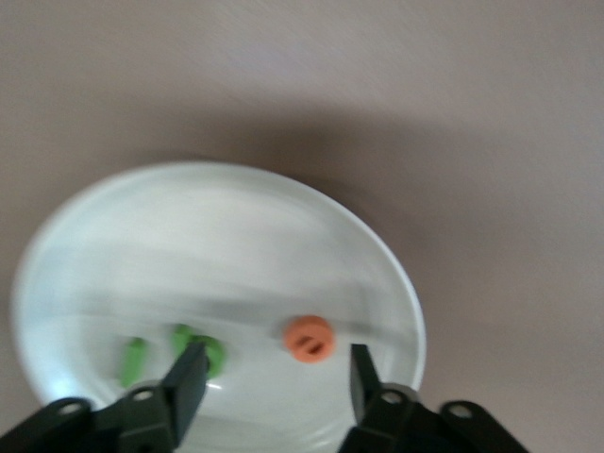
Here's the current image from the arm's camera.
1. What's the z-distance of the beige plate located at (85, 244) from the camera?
17.3 cm.
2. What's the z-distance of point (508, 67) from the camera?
15.7 cm.
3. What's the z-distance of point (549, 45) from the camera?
15.3 cm.
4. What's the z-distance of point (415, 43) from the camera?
15.4 cm.
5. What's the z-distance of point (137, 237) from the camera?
18.0 cm.
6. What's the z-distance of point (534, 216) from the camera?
17.9 cm.
